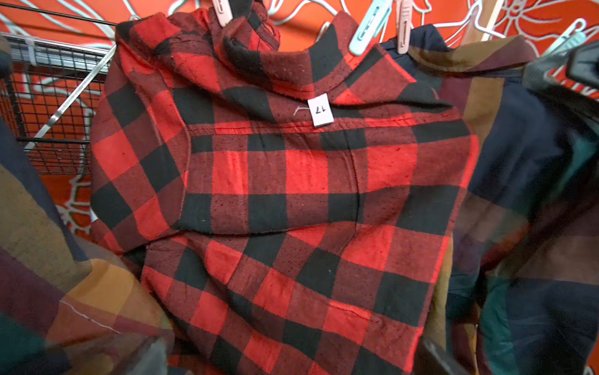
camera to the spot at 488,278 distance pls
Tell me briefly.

Approximately 15.4 inches.

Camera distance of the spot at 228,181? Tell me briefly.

Somewhere near 10.3 inches.

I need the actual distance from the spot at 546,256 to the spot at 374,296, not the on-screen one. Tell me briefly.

I get 10.1 inches.

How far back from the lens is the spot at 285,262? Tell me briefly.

10.9 inches or so.

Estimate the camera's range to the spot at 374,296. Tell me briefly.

The depth is 9.6 inches.

